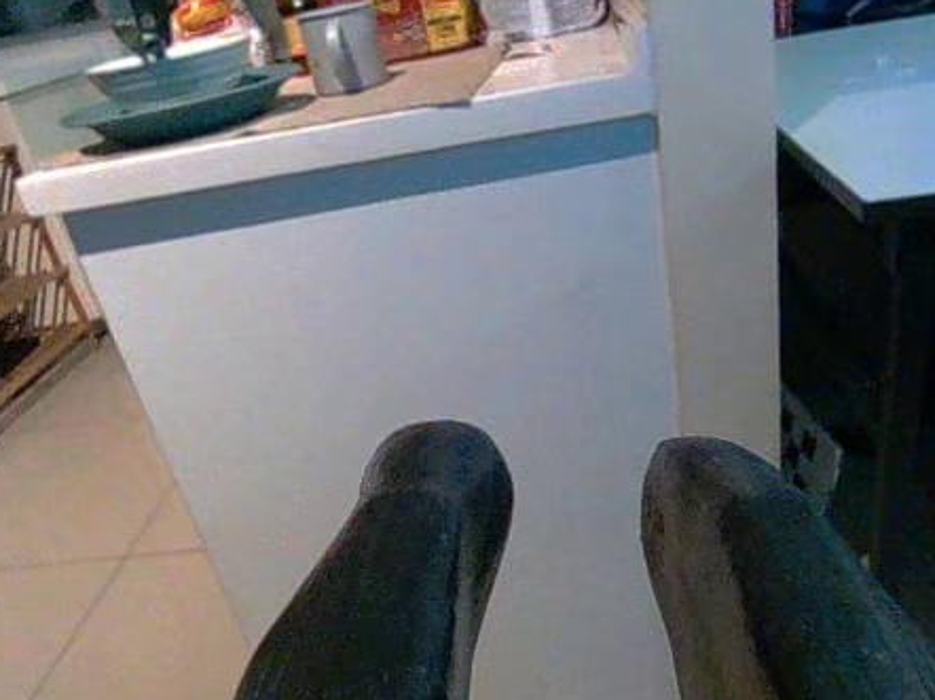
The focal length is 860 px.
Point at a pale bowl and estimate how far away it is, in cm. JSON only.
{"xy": [168, 68], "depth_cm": 75.8}
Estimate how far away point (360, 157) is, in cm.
71.9
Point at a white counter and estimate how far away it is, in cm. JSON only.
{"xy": [392, 297], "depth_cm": 79.5}
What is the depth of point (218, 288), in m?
0.81
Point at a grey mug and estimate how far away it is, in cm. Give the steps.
Pixel: (341, 47)
Opposite edges: (308, 56), (379, 41)
Apparent span = sqrt((379 - 308)^2 + (56 - 41)^2) = 73 px
Physical span: about 7.1 cm
Distance = focal length * physical span / apparent span = 860 * 7.1 / 73 = 83.6 cm
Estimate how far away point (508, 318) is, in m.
0.80
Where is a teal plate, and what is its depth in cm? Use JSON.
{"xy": [180, 108], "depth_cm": 76.1}
